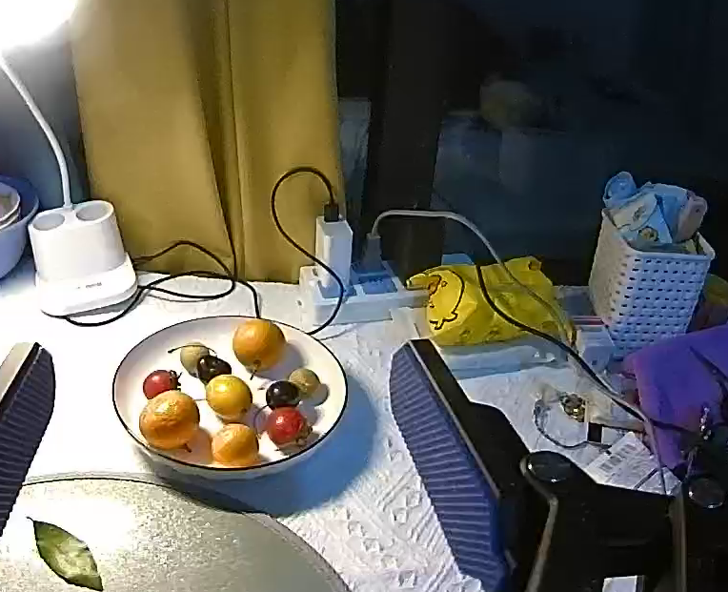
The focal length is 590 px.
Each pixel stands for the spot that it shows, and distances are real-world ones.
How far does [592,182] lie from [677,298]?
0.752ft

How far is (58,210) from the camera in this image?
0.538 metres

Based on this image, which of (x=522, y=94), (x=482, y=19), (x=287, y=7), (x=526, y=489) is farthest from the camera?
(x=522, y=94)

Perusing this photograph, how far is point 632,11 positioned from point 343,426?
545mm

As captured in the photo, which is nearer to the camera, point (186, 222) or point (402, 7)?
point (402, 7)

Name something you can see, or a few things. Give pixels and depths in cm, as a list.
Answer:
- white fruit bowl [332,384]: 47.0 cm

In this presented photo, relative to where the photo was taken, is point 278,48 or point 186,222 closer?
point 278,48

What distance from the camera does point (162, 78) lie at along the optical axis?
18.49 inches

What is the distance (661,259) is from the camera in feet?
1.598

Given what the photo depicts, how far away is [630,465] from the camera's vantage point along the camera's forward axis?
0.405 meters

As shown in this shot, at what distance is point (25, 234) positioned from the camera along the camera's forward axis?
0.526 metres

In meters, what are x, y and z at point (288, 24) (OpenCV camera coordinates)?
(-0.058, -0.227, 0.452)

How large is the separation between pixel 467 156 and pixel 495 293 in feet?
0.627

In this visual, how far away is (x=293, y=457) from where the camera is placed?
0.382 metres

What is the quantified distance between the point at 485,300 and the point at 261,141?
0.254 m

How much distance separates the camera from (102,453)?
0.391 m

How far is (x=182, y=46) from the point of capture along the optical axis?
0.446 m

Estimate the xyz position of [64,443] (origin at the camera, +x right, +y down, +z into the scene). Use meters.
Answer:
(-0.214, 0.119, 0.388)
